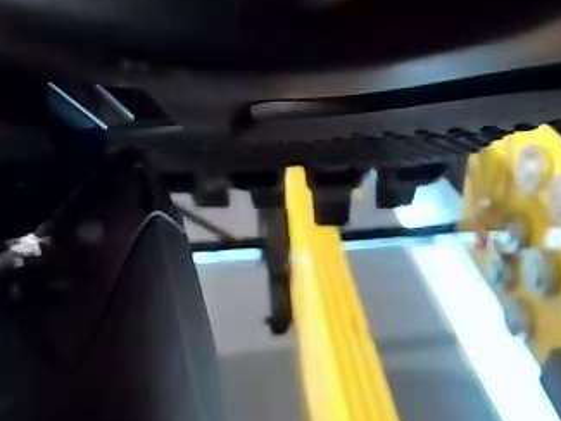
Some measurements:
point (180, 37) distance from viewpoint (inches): 2
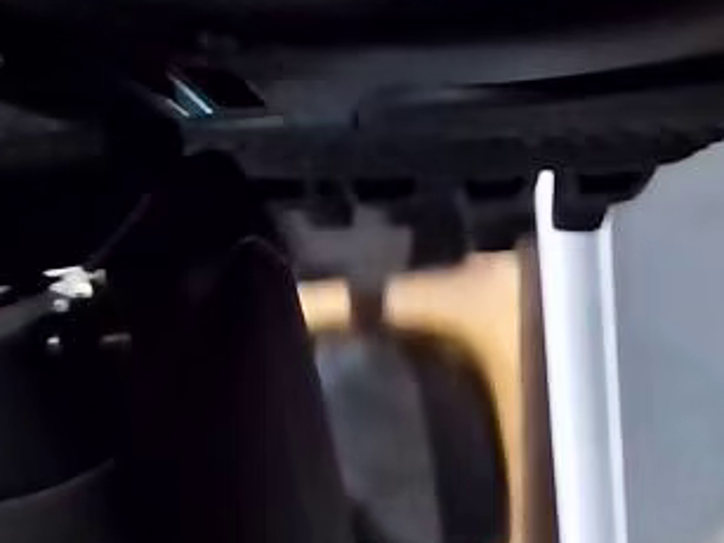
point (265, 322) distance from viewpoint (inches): 3
